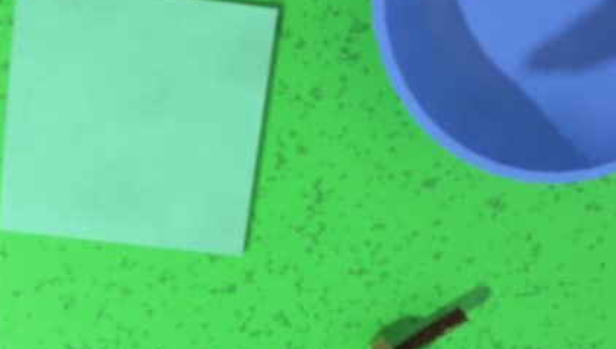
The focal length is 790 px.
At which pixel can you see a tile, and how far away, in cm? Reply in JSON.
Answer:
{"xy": [133, 116], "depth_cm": 22.4}

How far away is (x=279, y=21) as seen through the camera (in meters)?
0.230

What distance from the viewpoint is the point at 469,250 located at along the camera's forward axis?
0.255 m

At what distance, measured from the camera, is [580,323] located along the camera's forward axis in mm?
267

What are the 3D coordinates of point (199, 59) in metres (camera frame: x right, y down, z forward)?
(-0.031, -0.033, 0.225)

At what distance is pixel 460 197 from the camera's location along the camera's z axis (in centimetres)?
25.1

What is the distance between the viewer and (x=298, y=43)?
23.3cm

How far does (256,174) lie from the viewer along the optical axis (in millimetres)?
238

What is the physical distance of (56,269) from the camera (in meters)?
0.231

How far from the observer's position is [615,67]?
0.802ft

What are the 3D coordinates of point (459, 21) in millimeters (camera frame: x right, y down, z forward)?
(42, -44, 236)
